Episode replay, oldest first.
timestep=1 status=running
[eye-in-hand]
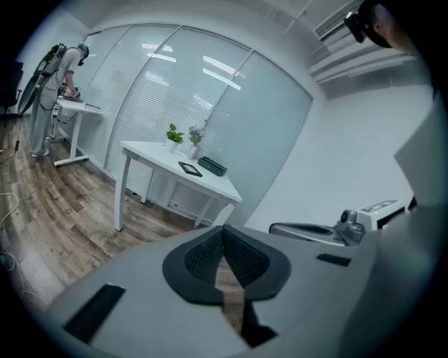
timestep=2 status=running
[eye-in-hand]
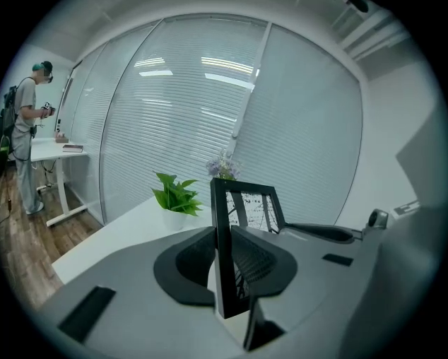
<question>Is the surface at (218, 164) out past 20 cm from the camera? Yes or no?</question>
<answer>yes</answer>
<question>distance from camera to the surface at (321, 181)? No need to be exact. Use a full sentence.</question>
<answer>In camera coordinates, the surface at (321, 181) has a depth of 59 cm.</answer>
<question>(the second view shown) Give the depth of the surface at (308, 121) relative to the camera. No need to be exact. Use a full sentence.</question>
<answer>The camera sees the surface at (308, 121) at a depth of 51 cm.</answer>
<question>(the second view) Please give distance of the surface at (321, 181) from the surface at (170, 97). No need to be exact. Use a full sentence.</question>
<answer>The Euclidean distance from the surface at (321, 181) to the surface at (170, 97) measures 112 cm.</answer>
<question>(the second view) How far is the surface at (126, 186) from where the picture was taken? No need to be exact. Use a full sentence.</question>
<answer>The surface at (126, 186) has a depth from the camera of 63 cm.</answer>
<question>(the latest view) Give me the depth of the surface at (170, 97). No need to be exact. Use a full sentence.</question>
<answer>The camera sees the surface at (170, 97) at a depth of 51 cm.</answer>
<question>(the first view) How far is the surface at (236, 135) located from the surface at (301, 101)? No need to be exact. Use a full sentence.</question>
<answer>The surface at (301, 101) lies at a distance from the surface at (236, 135) of about 110 cm.</answer>
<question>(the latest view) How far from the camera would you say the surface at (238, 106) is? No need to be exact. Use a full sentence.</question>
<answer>The surface at (238, 106) is at a depth of 51 cm.</answer>
